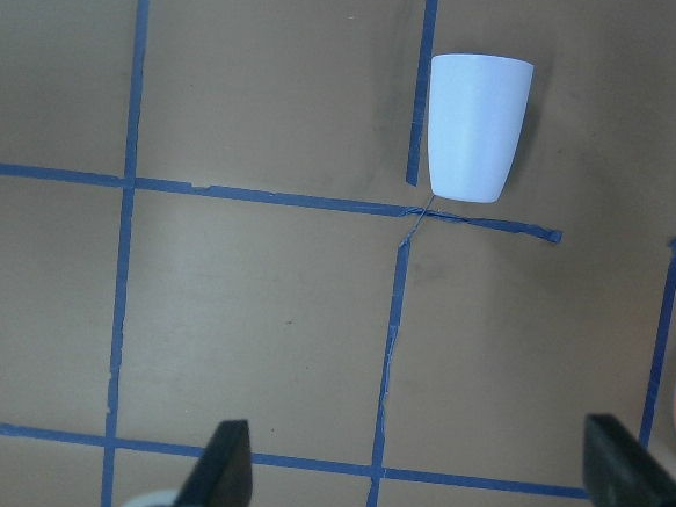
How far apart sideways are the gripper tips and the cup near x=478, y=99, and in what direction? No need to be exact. Taken left-right from the claw, the cup near x=478, y=99 is located 6 centimetres right.
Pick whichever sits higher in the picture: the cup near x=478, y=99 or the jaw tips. The cup near x=478, y=99 is higher in the picture.
